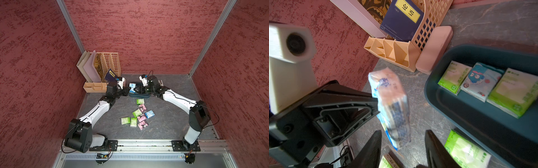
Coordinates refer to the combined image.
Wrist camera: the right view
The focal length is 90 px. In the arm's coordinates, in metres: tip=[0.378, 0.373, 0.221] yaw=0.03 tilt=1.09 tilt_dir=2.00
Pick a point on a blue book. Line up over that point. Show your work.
Blue book: at (401, 19)
Where the gripper would land: (406, 135)
Error right in the picture ≈ -0.057 m
Error up in the picture ≈ 0.351 m
Picture right, in the arm's axes = (cos(yaw), sin(yaw)) = (cos(0.03), sin(0.03)) = (1.000, 0.030)
Picture up, in the arm's axes = (-sin(yaw), cos(yaw)) = (-0.030, 1.000)
Move = error right * picture right + error up * picture up = -0.057 * (1.000, 0.030) + 0.351 * (-0.030, 1.000) = (-0.068, 0.349) m
Goal = tip + move = (0.378, 0.373) + (-0.068, 0.349) = (0.310, 0.722) m
Length of the move = sqrt((-0.068)^2 + 0.349^2) = 0.356 m
Lined up before the move (within 0.02 m)? 0.356 >= 0.02, so no
